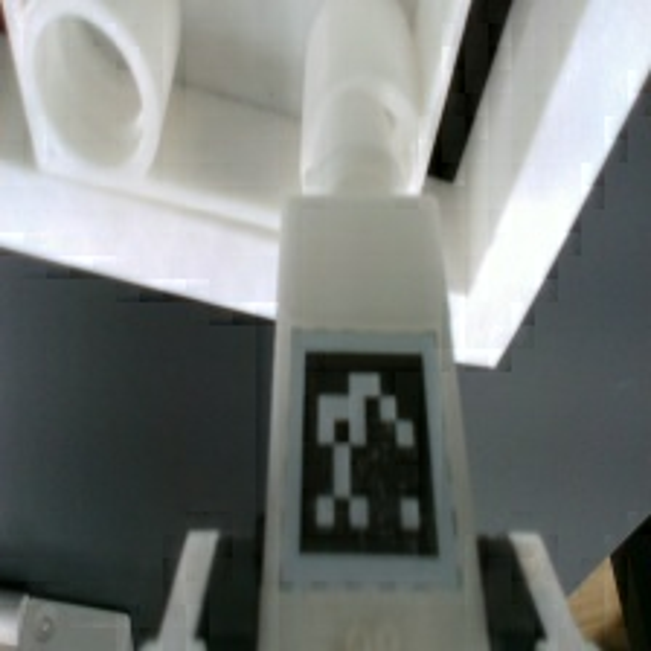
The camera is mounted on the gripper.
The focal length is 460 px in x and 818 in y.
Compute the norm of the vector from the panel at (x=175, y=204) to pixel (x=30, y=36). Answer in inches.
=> 1.5 in
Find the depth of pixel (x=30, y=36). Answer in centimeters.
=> 10.5 cm
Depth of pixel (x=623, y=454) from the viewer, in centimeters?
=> 23.8 cm
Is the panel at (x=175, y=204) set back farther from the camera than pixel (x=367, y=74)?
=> yes
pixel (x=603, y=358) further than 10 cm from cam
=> yes
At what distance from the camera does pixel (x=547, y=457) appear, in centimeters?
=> 23.9 cm
